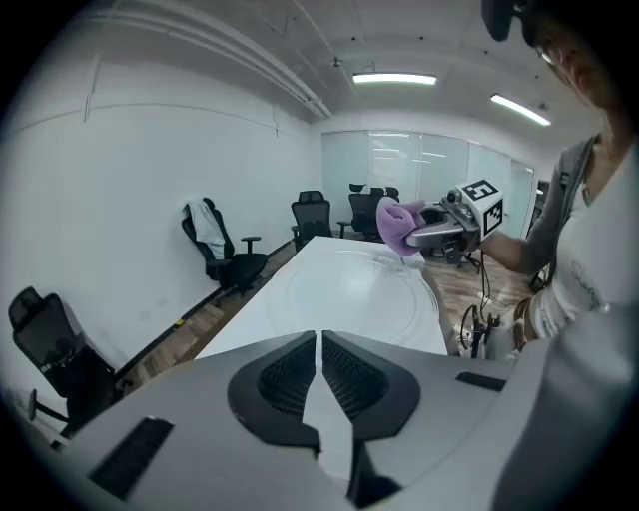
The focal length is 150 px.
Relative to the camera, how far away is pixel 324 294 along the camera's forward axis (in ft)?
0.762

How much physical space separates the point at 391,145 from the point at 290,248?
2984 millimetres

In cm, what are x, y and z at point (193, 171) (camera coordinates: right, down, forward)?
(-123.3, -86.0, 111.6)

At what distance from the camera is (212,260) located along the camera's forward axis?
1.163m

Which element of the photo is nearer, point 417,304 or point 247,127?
point 417,304

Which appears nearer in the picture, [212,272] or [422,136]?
[212,272]

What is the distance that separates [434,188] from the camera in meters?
2.508

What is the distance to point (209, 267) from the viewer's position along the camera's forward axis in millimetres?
1271

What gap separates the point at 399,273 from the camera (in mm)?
275

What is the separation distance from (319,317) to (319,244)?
0.824 feet

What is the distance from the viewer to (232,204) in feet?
5.371

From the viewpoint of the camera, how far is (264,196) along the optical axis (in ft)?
6.800

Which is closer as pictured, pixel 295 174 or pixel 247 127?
pixel 247 127

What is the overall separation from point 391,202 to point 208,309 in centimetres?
204.3

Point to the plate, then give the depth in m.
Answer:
[349,294], 0.231 m

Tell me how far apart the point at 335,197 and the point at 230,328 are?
3608 mm

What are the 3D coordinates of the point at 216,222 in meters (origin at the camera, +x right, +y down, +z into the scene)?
(-1.064, -0.375, 1.385)

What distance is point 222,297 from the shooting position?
5.495ft
